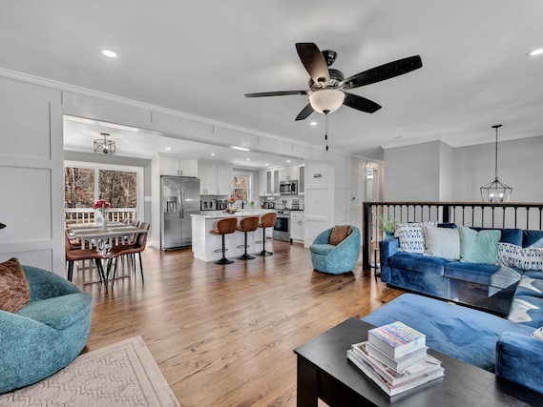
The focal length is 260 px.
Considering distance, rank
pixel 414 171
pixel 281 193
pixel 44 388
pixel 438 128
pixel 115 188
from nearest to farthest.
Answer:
pixel 44 388, pixel 438 128, pixel 414 171, pixel 115 188, pixel 281 193

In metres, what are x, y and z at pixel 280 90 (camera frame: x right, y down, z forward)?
(0.10, -1.31, 2.96)

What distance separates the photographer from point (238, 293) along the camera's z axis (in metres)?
3.40

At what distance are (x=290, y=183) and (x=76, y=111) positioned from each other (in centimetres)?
573

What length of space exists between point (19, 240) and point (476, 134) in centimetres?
729

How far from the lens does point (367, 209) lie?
4.48m

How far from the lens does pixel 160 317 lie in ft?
8.87

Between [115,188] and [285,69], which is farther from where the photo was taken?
[115,188]

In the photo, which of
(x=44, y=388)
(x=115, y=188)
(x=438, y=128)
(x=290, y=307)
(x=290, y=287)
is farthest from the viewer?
(x=115, y=188)

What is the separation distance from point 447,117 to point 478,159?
271 centimetres

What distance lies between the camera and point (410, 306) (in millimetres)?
1903

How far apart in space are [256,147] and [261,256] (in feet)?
7.64

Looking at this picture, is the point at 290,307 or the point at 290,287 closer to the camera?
the point at 290,307

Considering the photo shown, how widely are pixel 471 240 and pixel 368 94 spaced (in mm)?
2194

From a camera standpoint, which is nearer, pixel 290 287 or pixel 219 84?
pixel 219 84

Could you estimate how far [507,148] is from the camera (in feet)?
17.8

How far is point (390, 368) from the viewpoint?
0.99 m

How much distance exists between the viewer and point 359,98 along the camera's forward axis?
7.79 feet

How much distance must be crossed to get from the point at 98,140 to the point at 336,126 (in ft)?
14.7

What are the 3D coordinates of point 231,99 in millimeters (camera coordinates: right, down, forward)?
(-504, -1311, 3232)

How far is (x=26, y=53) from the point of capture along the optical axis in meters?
2.27

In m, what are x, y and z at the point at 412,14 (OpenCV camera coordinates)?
(0.98, -1.31, 1.77)

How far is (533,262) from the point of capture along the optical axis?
2.69 meters
